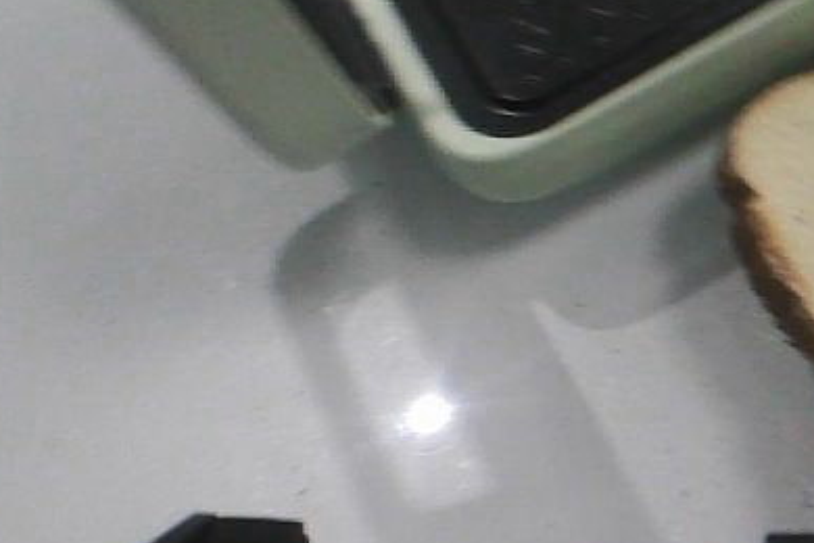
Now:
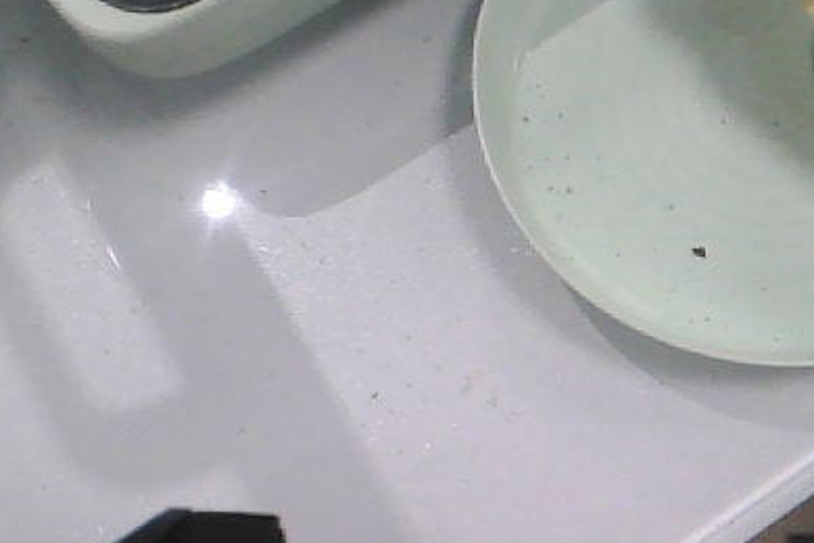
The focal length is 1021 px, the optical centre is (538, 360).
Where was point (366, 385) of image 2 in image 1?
[673, 487]
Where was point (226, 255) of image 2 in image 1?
[539, 363]
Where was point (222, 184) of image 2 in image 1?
[537, 304]
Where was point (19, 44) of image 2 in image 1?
[371, 188]
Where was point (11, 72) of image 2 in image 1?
[358, 214]
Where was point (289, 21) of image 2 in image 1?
[614, 154]
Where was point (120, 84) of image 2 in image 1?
[450, 222]
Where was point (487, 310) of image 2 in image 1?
[796, 417]
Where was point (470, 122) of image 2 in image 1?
hidden
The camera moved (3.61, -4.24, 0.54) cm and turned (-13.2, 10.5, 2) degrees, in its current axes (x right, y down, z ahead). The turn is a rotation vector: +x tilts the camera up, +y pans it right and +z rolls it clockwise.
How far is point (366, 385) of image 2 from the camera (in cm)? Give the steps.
In image 1: (673, 487)
Lens distortion: small
Without the rotation = (673, 487) rotated by (13.2, -10.5, -2) degrees = (484, 249)
Parallax in y = 249 - 385 = -136 px
Pixels from centre = 249 - 360 = -111 px
Depth = (focal length * move down - pixels from centre * move ahead) / parallax = (1021 * (-4.24) - (-111) * 0.54) / (-136) = (-4329.04 - (-59.94)) / (-136) = -4269.1 / (-136) = 31.4 cm
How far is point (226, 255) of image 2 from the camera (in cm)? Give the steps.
In image 1: (539, 363)
Lens distortion: small
Without the rotation = (539, 363) rotated by (13.2, -10.5, -2) degrees = (342, 124)
Parallax in y = 124 - 255 = -131 px
Pixels from centre = 124 - 360 = -236 px
Depth = (focal length * move down - pixels from centre * move ahead) / parallax = (1021 * (-4.24) - (-236) * 0.54) / (-131) = (-4329.04 - (-127.44)) / (-131) = -4201.6 / (-131) = 32.1 cm
